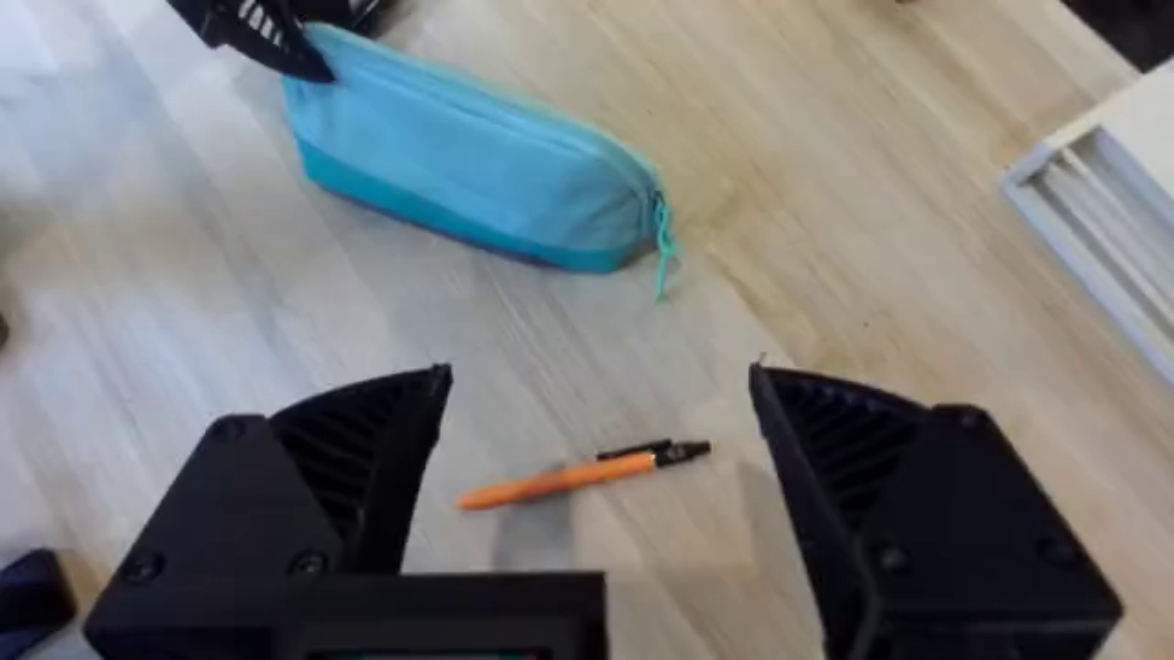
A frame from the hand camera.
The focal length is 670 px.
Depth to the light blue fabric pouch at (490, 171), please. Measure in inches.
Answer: 14.4 in
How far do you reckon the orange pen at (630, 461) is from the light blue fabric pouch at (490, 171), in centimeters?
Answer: 17.8 cm
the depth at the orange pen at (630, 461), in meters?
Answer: 0.378 m
